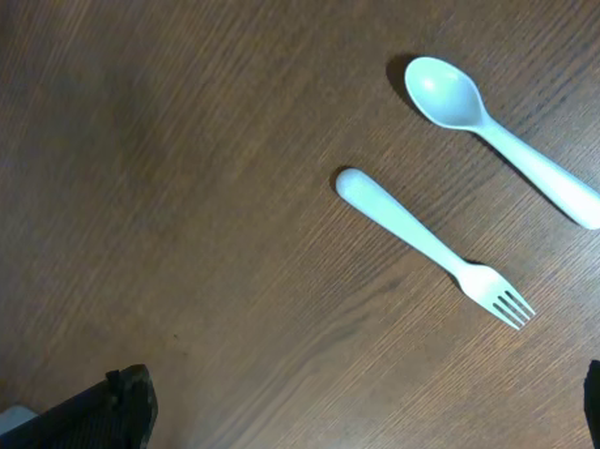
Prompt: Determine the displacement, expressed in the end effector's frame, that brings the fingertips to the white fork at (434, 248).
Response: Right: 5.1cm; down: 5.9cm; forward: 18.8cm.

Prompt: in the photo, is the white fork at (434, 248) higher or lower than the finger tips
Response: Higher.

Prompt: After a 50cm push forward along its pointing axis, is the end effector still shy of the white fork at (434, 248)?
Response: No.

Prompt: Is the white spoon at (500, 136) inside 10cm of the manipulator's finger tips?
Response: No.

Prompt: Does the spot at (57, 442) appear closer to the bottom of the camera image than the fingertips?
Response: Yes.

